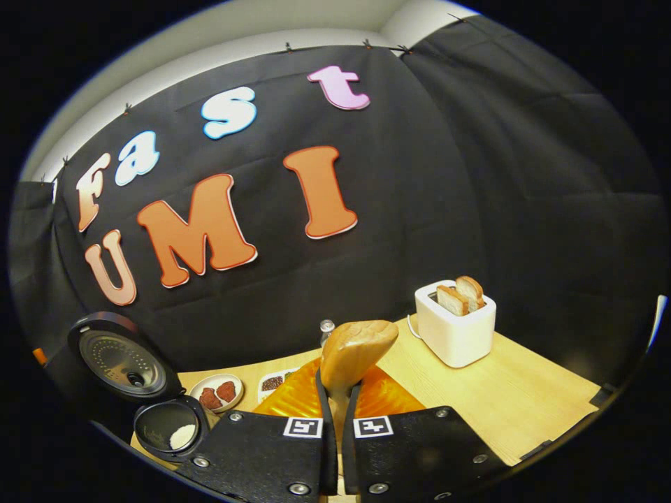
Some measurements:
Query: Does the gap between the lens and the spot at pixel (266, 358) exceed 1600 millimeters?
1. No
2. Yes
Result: 1
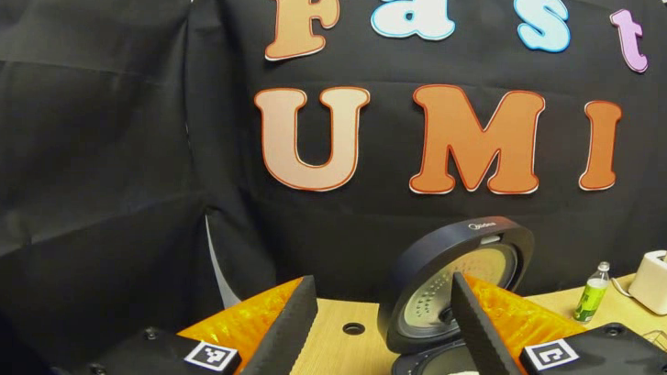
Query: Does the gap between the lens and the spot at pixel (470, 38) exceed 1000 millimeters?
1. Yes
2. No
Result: 2
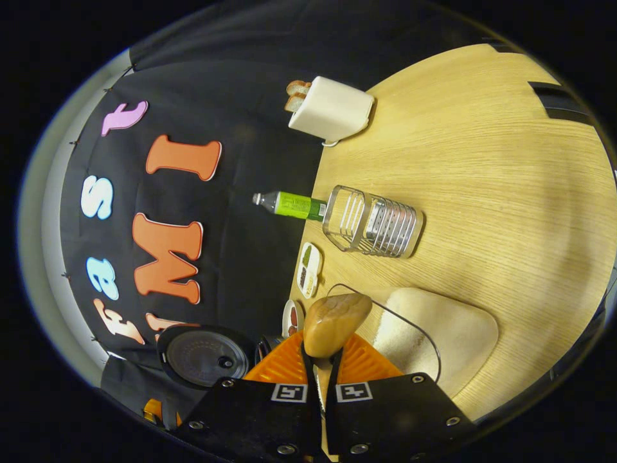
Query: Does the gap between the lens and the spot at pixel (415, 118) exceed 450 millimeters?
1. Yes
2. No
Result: 2
